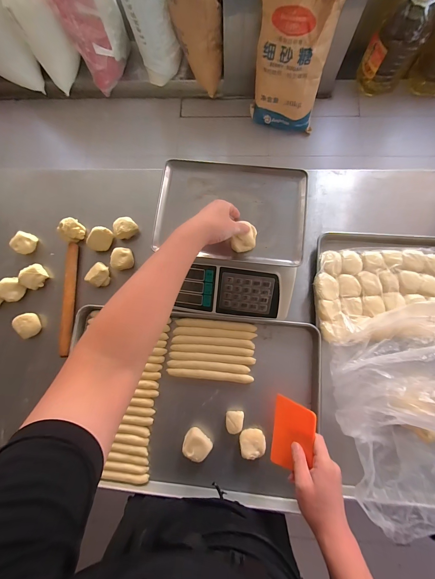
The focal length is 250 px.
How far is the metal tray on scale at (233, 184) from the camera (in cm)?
56.8
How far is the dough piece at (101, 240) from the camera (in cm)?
67.3
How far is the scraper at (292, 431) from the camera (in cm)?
49.4
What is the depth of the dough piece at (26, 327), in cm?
64.6
